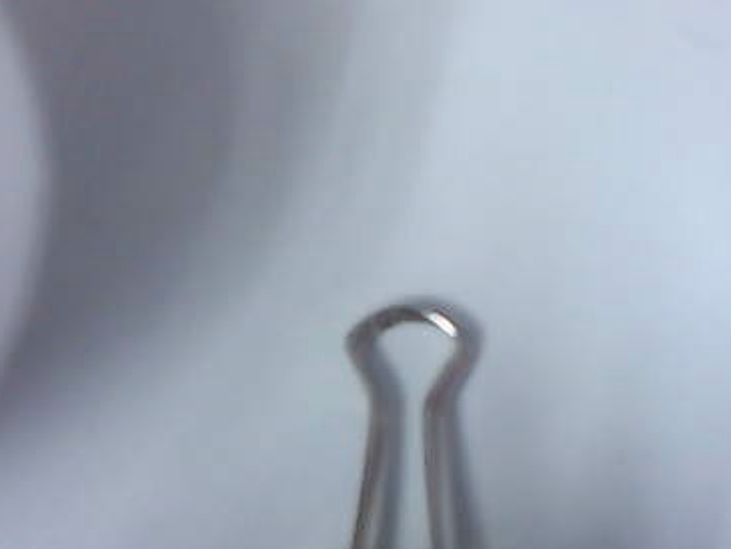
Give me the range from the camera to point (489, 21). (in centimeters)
10.6 centimeters
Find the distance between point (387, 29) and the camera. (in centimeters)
10.7 centimeters
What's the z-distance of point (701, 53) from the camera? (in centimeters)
10.2 centimeters
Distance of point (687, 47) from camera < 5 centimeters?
no
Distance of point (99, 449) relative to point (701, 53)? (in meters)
0.082 meters
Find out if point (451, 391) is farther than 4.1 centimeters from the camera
yes
